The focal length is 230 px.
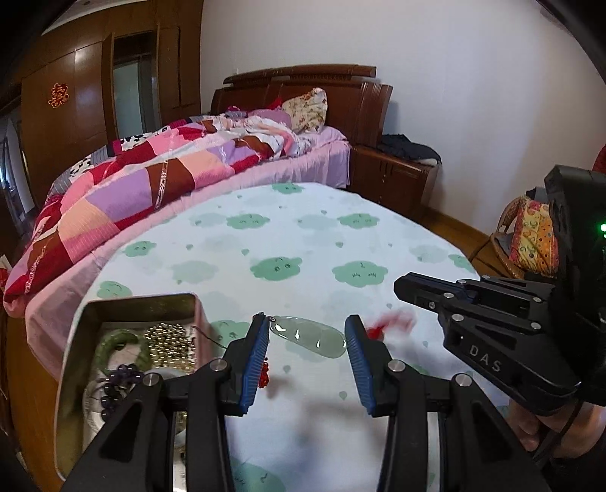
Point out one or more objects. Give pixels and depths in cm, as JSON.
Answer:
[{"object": "bench", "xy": [303, 242], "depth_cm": 33.8}, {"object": "metal tin", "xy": [113, 303], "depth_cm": 18.4}]

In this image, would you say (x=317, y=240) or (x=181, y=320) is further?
(x=317, y=240)

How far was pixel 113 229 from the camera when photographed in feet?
1.871

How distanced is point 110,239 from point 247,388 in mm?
799

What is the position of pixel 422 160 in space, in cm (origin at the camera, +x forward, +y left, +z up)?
(122.0, -72.2, 62.4)

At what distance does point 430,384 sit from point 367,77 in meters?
1.808

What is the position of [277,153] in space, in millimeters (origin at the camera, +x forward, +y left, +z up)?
(1100, 145, 550)

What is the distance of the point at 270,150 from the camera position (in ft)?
3.535

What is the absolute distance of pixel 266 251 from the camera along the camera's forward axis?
32.2cm

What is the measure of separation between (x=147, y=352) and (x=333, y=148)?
4.668ft

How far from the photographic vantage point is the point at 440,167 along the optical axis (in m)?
1.364

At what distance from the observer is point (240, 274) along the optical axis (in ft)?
0.948

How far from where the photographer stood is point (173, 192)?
736mm

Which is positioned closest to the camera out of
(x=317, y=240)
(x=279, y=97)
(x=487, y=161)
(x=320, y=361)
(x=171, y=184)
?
(x=320, y=361)

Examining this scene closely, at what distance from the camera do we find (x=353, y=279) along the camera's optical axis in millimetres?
287

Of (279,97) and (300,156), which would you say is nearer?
(300,156)

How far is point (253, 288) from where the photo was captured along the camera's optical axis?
0.893 ft

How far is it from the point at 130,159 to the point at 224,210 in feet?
2.734
